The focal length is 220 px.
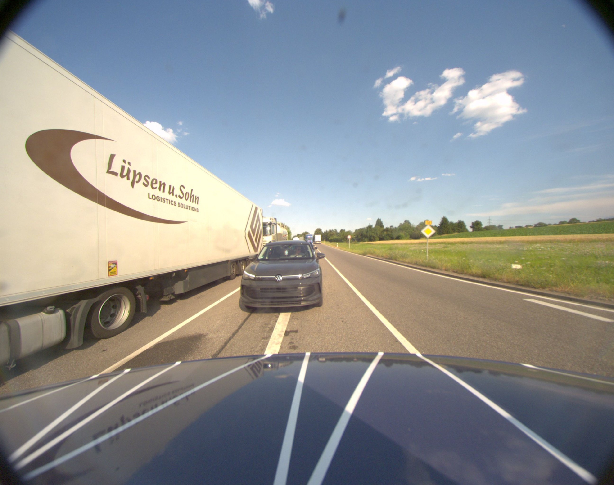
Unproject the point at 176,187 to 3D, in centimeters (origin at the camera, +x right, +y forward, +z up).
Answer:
(-331, 540, 143)

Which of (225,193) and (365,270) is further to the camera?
(365,270)

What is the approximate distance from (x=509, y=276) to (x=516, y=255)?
9272 mm

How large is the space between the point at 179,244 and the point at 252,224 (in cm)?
690

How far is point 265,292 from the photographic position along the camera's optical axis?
4.24m

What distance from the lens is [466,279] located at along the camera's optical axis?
27.3ft

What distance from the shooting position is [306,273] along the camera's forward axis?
466 centimetres

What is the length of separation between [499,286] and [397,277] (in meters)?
3.34

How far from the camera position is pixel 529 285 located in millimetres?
6255

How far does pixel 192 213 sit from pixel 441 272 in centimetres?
1039

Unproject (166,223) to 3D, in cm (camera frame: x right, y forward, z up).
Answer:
(-330, 503, 50)

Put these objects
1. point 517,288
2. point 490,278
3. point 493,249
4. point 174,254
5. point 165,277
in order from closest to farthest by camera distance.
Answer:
1. point 165,277
2. point 174,254
3. point 517,288
4. point 490,278
5. point 493,249

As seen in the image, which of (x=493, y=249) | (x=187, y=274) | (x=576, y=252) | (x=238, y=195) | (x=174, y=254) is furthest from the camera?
(x=493, y=249)

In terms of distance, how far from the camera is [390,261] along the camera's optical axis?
51.2ft

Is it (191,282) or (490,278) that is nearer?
(191,282)

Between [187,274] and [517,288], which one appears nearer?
[187,274]

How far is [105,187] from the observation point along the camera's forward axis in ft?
11.6

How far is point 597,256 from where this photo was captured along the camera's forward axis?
999cm

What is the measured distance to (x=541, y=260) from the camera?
9.99 meters

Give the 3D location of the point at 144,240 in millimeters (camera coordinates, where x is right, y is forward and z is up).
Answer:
(-3305, 4363, 94)

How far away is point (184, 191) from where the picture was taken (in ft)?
18.9

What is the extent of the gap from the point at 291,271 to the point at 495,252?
17.9 m

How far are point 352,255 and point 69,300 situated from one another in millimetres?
22005
